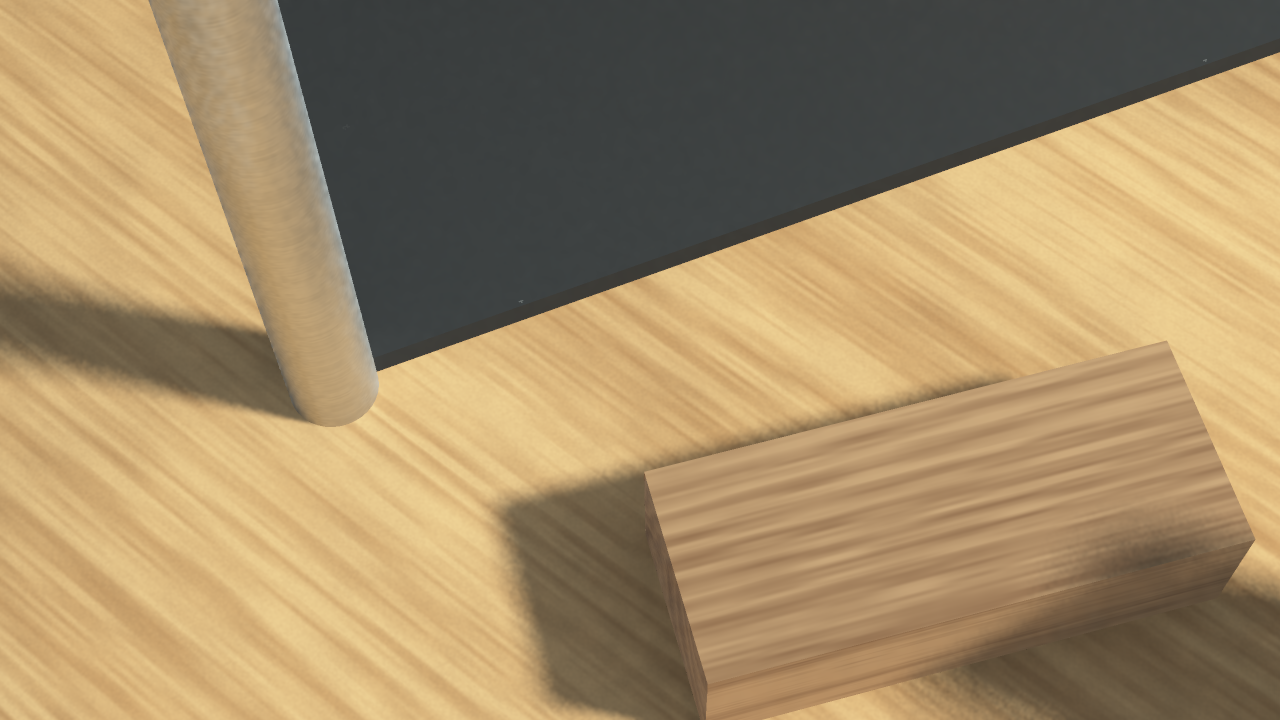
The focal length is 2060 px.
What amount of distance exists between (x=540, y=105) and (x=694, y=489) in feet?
0.331

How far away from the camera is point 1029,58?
16.49 inches

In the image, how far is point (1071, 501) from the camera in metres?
0.350

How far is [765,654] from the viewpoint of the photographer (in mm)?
338

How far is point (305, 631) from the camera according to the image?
36.9 cm

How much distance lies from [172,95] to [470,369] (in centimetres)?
9.0

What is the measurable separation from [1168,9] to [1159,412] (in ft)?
0.350

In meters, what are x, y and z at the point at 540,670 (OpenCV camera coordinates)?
(-0.018, 0.055, 0.365)

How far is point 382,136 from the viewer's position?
0.412 m

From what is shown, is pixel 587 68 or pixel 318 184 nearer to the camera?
pixel 318 184

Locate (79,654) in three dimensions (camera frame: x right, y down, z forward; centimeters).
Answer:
(-10.0, 5.2, 36.7)

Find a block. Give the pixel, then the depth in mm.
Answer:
(941, 534), 347 mm

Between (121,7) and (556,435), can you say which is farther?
(121,7)

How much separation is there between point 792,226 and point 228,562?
12.7 cm

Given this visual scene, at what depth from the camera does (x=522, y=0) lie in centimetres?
42.7

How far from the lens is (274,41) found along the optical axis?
11.42 inches

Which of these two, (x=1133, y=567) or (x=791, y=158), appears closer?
(x=1133, y=567)

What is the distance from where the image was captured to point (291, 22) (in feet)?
1.394
